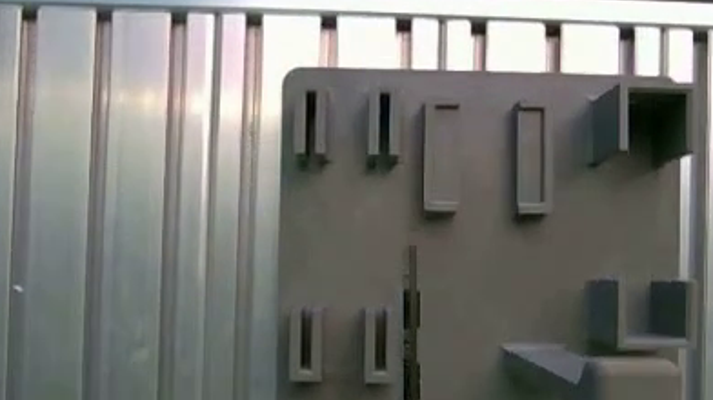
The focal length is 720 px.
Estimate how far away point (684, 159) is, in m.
0.380
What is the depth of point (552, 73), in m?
0.375
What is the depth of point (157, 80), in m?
0.378
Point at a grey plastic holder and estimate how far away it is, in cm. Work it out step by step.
Location: (464, 168)
Edge pixels: (280, 280), (682, 283)
Size in the image = √((682 - 280)² + (283 - 280)²) = 402 px
Physical size ≈ 19.8 cm
Distance from the camera = focal length · physical size / size in the image = 720 · 19.8 / 402 = 35.5 cm
